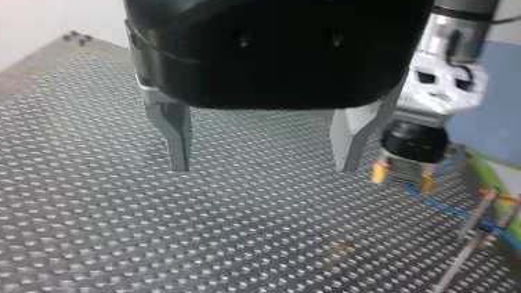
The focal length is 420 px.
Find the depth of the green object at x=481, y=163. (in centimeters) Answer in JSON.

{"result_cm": 79.2}

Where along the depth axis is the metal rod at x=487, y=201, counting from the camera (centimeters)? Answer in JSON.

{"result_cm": 37.6}

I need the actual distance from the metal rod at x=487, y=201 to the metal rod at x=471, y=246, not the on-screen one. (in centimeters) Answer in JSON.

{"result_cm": 5.4}

